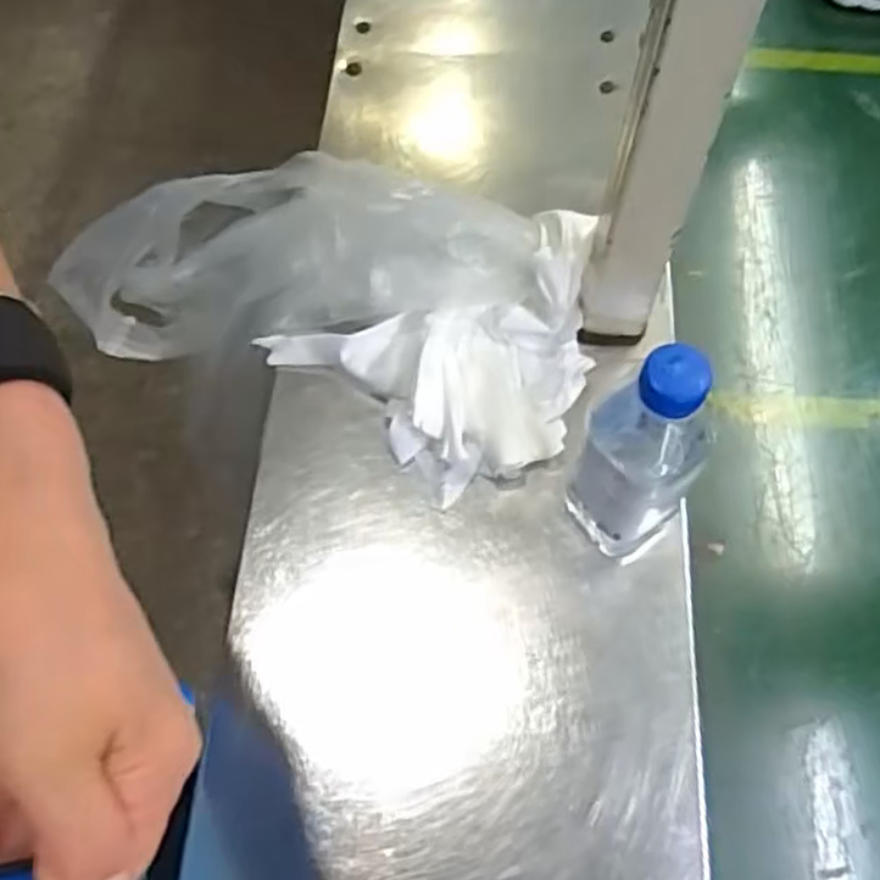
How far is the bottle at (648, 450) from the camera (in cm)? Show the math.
Edges: (701, 352), (589, 538)
Actual size: about 11.6 cm
Apparent size = sqrt((701 - 589)^2 + (538 - 352)^2) = 217 px
Focal length: about 890 px
Distance from the camera = focal length * actual size / apparent size = 890 * 11.6 / 217 = 47.6 cm
